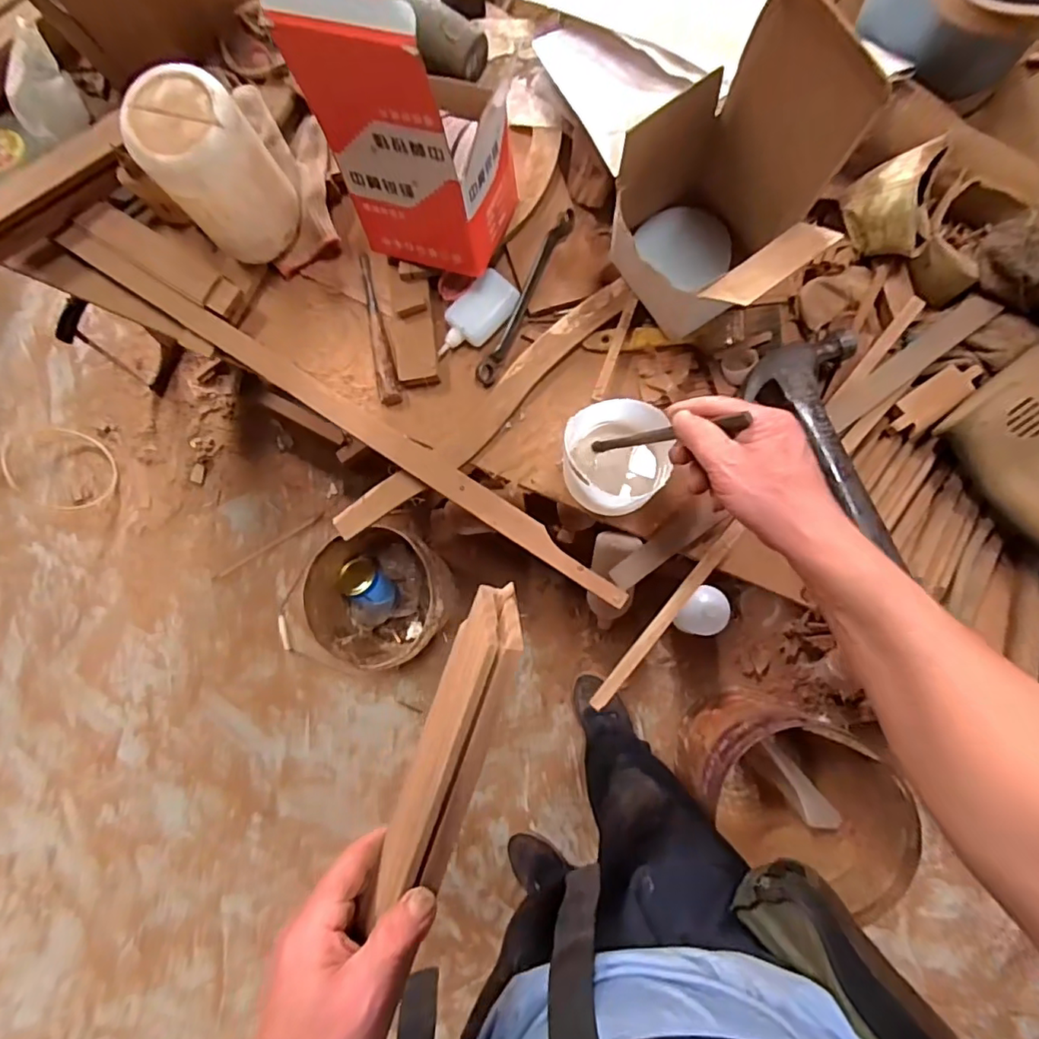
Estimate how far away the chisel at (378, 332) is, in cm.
59.7
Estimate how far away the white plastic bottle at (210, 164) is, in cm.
53.5
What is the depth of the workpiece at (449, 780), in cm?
34.5
